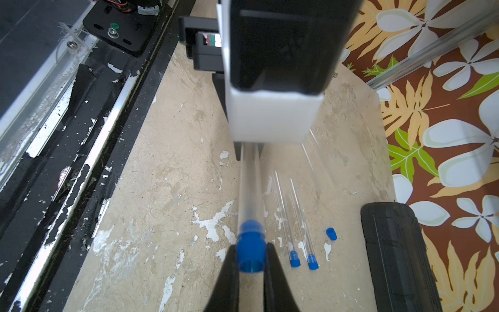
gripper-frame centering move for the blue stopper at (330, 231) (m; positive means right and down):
0.17, 0.20
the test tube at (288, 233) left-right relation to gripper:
right
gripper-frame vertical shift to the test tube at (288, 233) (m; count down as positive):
0.17
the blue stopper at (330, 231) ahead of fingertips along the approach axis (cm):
20
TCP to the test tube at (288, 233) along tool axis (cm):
16
